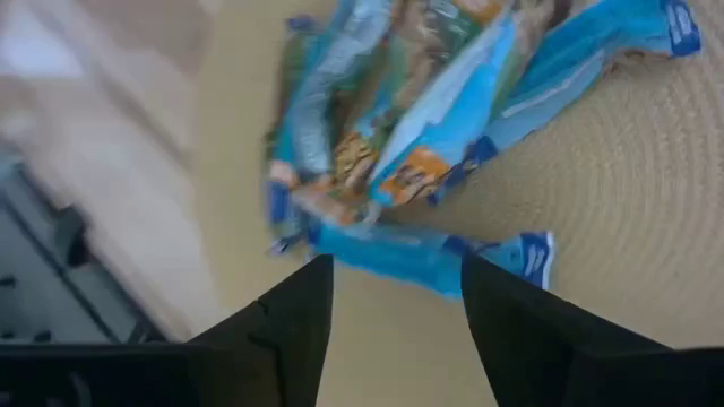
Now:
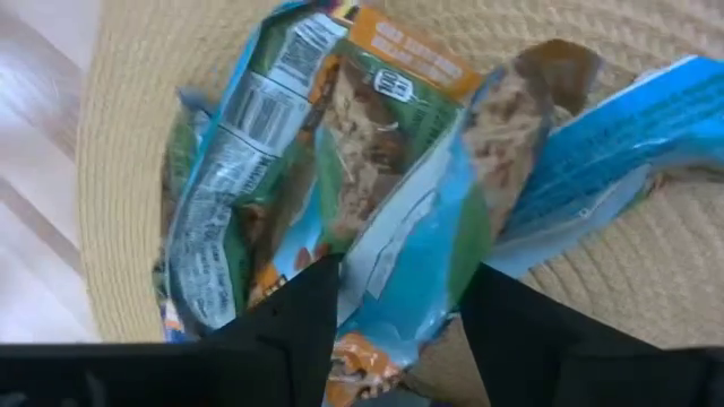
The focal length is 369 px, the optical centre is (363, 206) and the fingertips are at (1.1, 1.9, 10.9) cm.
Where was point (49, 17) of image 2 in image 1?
out of view
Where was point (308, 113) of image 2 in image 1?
[387, 26]
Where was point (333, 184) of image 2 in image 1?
[399, 74]
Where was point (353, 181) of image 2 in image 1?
[412, 72]
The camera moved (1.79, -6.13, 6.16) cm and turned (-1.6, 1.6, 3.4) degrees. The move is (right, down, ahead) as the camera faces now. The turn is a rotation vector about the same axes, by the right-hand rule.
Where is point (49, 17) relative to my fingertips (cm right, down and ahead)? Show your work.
Match in image 1: out of view, so can't triangulate
Depth by eye ≈ 17.5 cm
Right of the camera ≈ -15.1 cm
Down from the camera ≈ -9.1 cm
From the fingertips = (right, down, depth) - fingertips = (-15.1, -9.1, 17.5) - (1.1, 1.9, 10.9) = (-16.2, -11.0, 6.6) cm
Would the fingertips close on that exact spot? no
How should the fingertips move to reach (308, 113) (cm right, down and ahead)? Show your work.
Match in image 1: (387, 26)
Lens distortion: small
Without the rotation = (387, 26) rotated by (1.6, -1.6, -3.4) degrees = (366, 12)
Shift in y = 12 - 113 = -101 px
Pixels from centre = 12 - 206 = -194 px
Depth = (focal length · move down - pixels from centre · move ahead) / shift = (369 · (-6.13) - (-194) · 6.16) / (-101) = (-2261.97 - (-1195.04)) / (-101) = -1066.93 / (-101) = 10.6 cm
Right of the camera = (x - centre x) · depth / focal length = (308 - 363) · 10.6 / 369 = -1.6 cm
Down from the camera = (y - centre y) · depth / focal length = (113 - 206) · 10.6 / 369 = -2.7 cm
From the fingertips = (right, down, depth) - fingertips = (-1.6, -2.7, 10.6) - (1.1, 1.9, 10.9) = (-2.7, -4.6, -0.3) cm
Would the fingertips close on that exact spot? no
